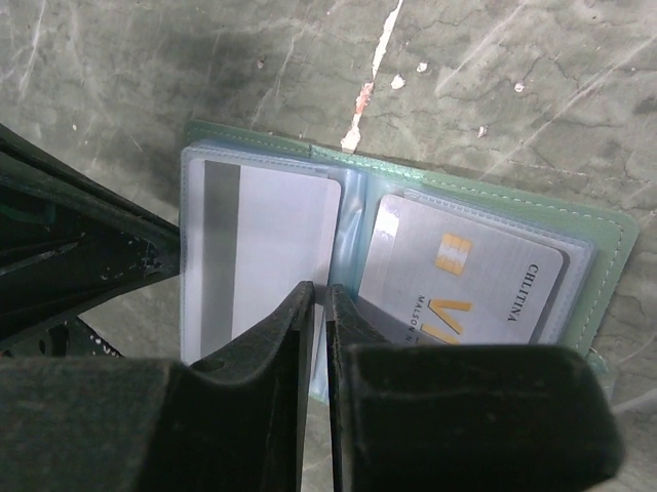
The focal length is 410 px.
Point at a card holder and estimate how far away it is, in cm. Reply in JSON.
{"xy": [365, 178], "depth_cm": 13.4}
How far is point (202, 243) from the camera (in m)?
0.159
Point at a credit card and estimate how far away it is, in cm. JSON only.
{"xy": [450, 279], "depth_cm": 12.0}
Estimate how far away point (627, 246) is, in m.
0.109
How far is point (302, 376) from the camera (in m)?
0.108
